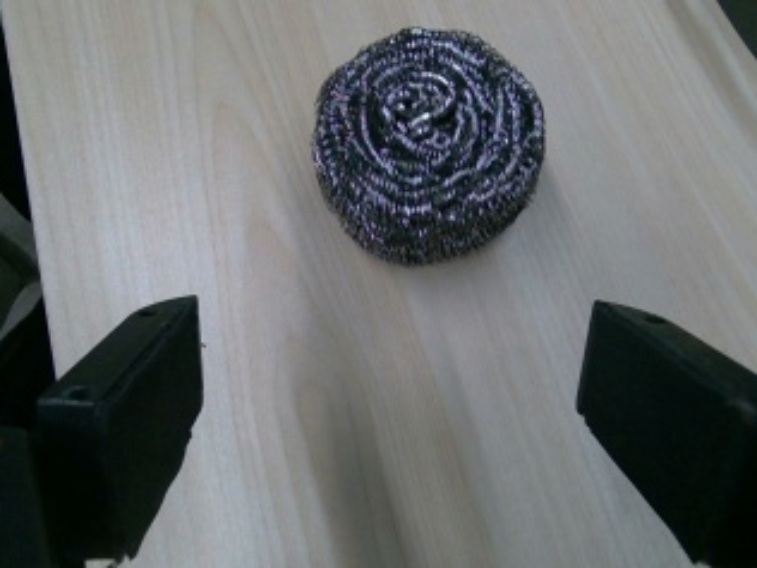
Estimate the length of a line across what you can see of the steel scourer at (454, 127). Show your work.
Actual span ≈ 5.6 cm
Edge pixels: (332, 204), (527, 82)
Span in pixels = √((527 − 332)² + (204 − 82)²) = 230 px
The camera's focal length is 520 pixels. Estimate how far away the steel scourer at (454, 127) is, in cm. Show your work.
Distance = focal length × actual span / span in pixels = 520 × 5.6 / 230 = 12.7 cm
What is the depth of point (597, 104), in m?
0.16
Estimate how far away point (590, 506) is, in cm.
13.8
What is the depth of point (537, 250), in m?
0.15
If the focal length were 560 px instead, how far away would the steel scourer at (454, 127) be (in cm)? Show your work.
Distance = focal length × actual span / span in pixels = 560 × 5.6 / 230 = 13.6 cm
